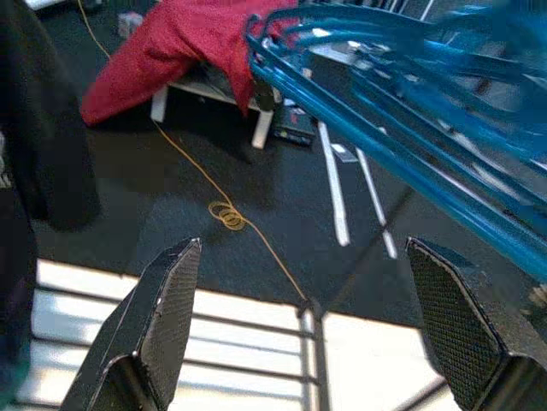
**Determine the distance from the spot at [106, 278] to the spot at [161, 22]. Give it in inches. Roughly is fine.**
32 in

**What depth does the camera see the spot at [44, 368] at, in inches? Roughly is fine.**
29 in

**How far away does the spot at [428, 276] sit from the point where this was shot, in inches? Roughly is fine.**
4 in

**Depth estimate for the spot at [161, 22], please. Give it in inches. Roughly is fine.**
44 in

**How far is the spot at [44, 368] located from the spot at [130, 378], in inches? Roughly is fine.**
34 in

**How far does the camera sit from the spot at [130, 378], in inches? Roughly is fine.**
3 in

**Estimate how far the spot at [17, 198] lies from the spot at [428, 276] in the physical scene. Give it in inches. Roughly is fine.**
18 in

